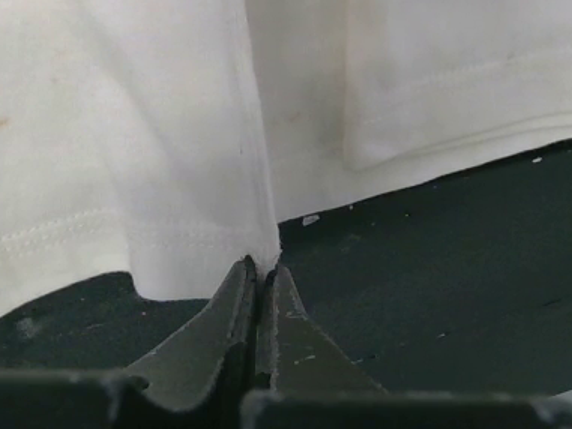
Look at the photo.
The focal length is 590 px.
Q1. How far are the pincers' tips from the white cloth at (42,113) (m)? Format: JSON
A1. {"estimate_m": 0.070}

